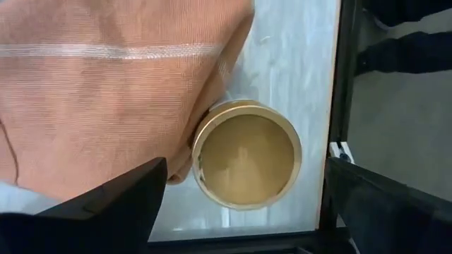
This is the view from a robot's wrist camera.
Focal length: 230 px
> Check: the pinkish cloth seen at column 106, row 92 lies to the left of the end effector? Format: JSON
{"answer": true}
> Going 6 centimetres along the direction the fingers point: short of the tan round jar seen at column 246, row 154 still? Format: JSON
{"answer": false}
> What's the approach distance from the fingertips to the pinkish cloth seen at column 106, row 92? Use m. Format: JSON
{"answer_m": 0.033}
